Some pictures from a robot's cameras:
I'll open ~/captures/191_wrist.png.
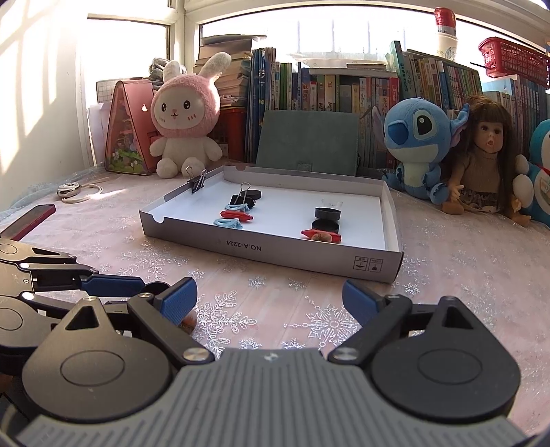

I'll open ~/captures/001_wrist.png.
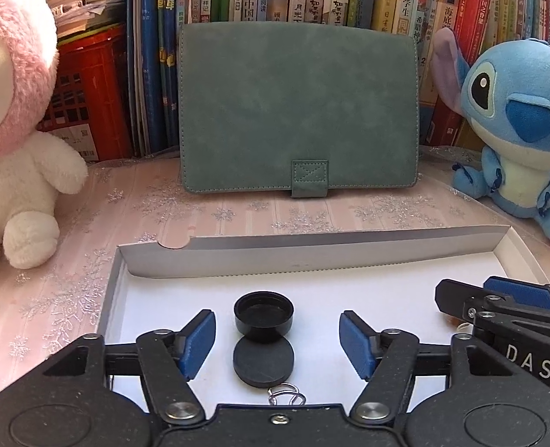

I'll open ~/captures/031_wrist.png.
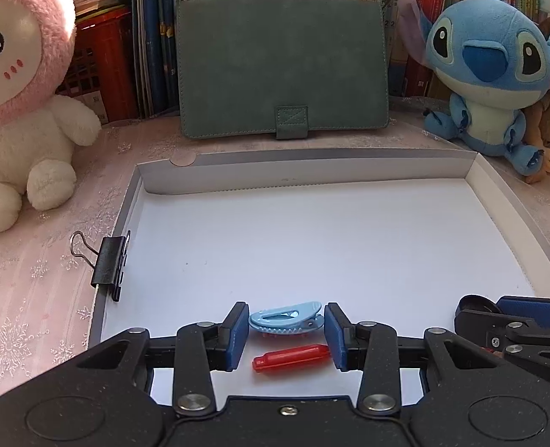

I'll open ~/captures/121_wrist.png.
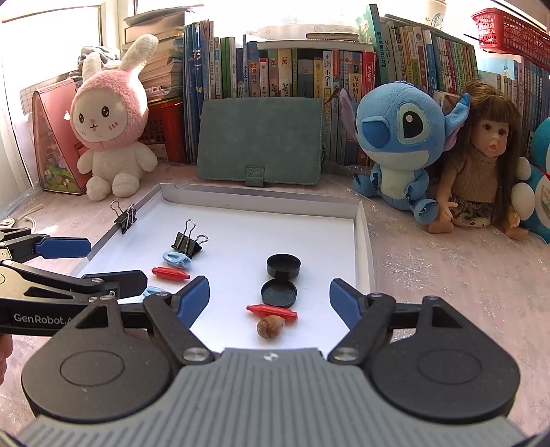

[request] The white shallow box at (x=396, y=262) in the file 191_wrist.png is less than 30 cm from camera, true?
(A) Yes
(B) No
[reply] A
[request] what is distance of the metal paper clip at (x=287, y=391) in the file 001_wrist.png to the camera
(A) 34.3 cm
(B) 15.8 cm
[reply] B
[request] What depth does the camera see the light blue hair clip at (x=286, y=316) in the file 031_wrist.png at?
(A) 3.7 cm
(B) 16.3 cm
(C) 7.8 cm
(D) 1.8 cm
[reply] B
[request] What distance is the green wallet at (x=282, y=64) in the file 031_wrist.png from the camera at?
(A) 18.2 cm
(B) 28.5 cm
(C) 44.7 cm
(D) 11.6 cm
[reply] B
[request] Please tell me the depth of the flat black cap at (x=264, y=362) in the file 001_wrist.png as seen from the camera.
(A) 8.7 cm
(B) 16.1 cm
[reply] B
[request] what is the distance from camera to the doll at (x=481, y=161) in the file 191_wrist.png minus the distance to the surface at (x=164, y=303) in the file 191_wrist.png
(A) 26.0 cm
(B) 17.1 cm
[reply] A
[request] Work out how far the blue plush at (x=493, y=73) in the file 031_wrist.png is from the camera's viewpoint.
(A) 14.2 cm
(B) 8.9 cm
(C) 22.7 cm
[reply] C
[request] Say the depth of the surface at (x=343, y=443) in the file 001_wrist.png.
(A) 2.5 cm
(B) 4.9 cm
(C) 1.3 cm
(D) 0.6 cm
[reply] B
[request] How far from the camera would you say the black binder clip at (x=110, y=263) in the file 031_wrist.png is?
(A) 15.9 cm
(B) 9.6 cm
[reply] A
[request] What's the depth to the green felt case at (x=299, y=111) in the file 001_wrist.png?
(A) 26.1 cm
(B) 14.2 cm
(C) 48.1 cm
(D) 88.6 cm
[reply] A
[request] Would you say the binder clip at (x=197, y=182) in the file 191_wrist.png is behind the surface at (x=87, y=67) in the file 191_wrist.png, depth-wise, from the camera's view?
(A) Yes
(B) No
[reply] B
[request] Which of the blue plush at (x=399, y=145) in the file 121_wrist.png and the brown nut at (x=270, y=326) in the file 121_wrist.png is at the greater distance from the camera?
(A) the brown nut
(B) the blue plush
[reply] B
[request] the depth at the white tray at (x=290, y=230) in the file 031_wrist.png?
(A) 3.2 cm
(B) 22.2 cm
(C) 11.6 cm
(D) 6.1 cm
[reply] B
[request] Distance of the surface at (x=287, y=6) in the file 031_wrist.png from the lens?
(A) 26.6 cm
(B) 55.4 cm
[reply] A
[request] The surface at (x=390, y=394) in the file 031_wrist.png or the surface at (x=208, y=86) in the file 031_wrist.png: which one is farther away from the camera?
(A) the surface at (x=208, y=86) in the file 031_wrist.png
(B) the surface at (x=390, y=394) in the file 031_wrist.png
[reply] A
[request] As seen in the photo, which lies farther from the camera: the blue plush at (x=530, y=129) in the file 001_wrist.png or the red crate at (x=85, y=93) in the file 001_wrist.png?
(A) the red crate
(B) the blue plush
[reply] A
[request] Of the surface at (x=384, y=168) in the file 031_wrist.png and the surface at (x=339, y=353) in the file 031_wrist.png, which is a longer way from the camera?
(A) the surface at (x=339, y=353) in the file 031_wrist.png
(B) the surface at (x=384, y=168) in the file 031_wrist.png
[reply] B
